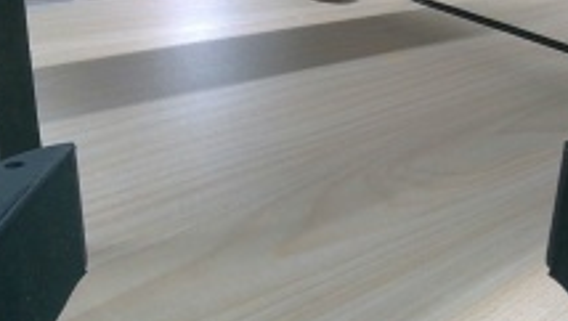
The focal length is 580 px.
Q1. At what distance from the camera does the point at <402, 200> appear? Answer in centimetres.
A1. The depth is 22.3 centimetres.

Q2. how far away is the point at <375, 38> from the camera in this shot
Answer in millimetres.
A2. It's about 397 millimetres away.

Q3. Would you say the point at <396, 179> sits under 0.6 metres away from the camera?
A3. yes

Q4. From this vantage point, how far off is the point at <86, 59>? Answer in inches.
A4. It's 12.8 inches away.

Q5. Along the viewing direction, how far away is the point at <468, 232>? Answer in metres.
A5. 0.209 metres.

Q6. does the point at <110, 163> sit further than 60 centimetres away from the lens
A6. no

